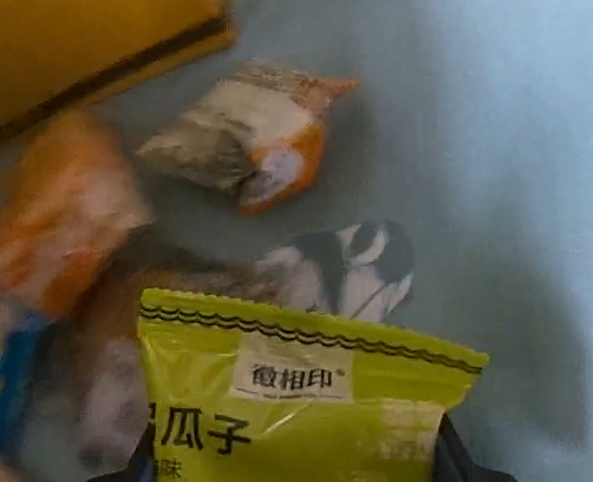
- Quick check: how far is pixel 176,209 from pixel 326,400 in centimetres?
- Roughly 10 centimeters.
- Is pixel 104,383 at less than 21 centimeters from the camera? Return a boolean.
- True
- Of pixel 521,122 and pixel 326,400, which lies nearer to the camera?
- Pixel 326,400.
